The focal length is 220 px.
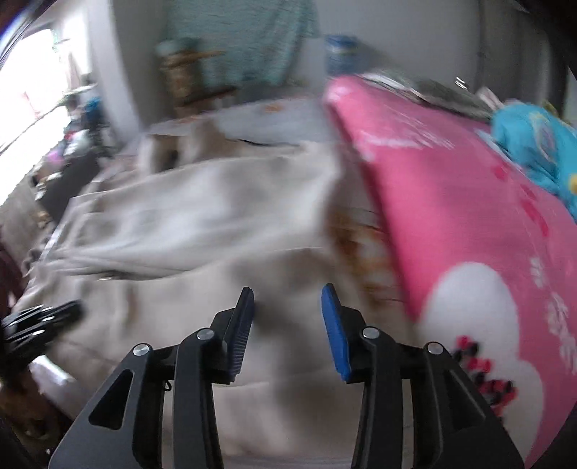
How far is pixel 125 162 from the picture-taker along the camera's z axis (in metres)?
0.421

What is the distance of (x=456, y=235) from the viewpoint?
157mm

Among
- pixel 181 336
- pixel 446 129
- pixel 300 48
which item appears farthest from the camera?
pixel 300 48

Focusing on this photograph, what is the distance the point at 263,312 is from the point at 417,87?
25.02 inches

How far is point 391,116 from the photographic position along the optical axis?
1.113 feet

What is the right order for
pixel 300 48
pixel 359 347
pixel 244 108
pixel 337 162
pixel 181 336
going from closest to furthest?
pixel 359 347 < pixel 181 336 < pixel 337 162 < pixel 244 108 < pixel 300 48

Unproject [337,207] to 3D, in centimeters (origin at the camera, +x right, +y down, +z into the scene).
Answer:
(5.1, -3.0, 21.5)

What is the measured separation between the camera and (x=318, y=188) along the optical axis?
0.714ft

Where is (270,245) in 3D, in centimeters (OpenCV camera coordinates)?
(-1.2, 0.5, 17.0)

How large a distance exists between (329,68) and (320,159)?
171.7cm

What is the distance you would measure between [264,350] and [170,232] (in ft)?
0.522

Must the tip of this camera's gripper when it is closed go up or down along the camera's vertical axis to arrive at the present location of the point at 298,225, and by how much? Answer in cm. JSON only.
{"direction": "up", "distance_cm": 4.7}

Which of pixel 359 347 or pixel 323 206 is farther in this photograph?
pixel 323 206

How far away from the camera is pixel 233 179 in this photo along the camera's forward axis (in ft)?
0.829

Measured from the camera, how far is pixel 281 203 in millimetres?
218

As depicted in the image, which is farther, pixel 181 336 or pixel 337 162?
pixel 337 162

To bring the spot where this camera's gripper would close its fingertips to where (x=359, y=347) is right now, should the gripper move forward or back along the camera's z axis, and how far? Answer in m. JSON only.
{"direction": "back", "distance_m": 0.055}

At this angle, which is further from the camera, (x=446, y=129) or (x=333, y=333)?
(x=446, y=129)

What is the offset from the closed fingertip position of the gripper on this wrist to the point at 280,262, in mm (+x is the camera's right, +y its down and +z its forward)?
(-5, -19, 28)

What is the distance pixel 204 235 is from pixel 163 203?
4.75 inches

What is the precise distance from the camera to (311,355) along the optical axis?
123 millimetres

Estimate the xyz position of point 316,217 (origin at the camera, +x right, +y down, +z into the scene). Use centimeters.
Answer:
(2.5, -1.8, 18.7)

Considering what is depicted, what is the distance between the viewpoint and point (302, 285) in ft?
0.491

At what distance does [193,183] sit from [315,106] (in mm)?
378

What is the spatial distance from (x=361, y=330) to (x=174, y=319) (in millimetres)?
145

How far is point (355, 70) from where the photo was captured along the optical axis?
1319 mm

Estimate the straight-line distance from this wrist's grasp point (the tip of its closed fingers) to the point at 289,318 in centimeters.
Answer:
1.8
